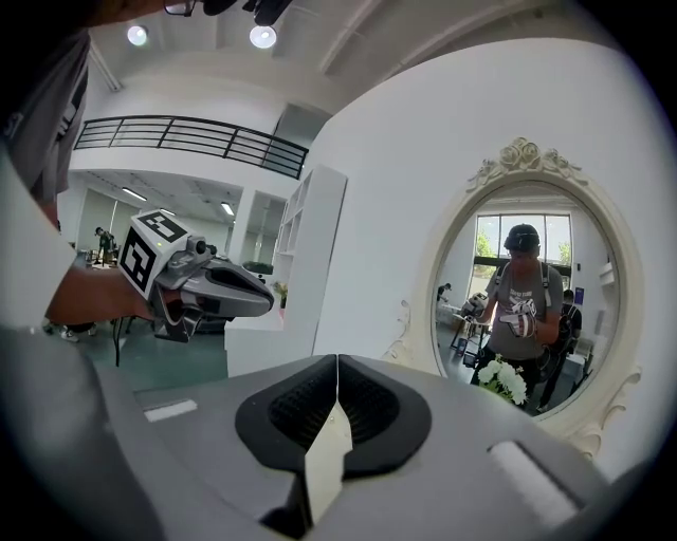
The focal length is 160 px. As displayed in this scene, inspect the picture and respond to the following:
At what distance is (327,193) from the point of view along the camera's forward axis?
1043 mm

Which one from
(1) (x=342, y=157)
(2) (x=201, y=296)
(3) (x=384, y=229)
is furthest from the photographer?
(1) (x=342, y=157)

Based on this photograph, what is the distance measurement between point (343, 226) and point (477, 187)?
786 mm

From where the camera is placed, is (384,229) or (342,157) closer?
(384,229)

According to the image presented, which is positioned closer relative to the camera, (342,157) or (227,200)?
(342,157)

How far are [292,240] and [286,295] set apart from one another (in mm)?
514

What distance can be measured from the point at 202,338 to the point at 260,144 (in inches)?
151.71

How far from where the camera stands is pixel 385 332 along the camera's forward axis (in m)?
0.554

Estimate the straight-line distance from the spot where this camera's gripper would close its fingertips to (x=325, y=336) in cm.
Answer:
96.7

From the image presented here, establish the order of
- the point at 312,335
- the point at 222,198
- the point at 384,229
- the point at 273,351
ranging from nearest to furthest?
the point at 384,229 < the point at 273,351 < the point at 312,335 < the point at 222,198

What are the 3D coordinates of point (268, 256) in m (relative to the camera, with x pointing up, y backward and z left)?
(0.443, -4.480, 2.126)

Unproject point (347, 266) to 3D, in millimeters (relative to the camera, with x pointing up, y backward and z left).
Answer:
(24, -891, -43)

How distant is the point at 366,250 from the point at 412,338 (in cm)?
44.8

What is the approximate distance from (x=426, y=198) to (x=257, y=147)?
3925 millimetres

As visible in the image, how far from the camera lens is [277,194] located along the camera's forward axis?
2873mm

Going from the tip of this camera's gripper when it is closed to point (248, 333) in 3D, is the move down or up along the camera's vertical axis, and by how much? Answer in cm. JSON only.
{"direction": "down", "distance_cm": 34.1}

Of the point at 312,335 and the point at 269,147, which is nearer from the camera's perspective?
the point at 312,335

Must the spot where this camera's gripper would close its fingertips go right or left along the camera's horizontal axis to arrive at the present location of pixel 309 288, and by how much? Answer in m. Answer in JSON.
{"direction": "left", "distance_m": 0.199}

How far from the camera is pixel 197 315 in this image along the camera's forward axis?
15.6 cm

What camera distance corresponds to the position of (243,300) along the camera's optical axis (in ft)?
0.559

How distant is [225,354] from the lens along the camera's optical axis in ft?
4.993

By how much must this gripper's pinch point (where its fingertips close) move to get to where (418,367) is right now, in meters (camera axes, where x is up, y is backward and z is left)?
(-0.216, -0.274, -0.227)

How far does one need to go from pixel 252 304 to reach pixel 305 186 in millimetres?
1281

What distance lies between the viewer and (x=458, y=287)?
38.6cm

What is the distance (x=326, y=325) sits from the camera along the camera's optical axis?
1.006 metres

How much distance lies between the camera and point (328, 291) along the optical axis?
3.475 feet

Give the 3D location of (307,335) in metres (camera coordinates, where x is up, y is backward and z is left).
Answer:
(-0.466, -1.094, 0.235)
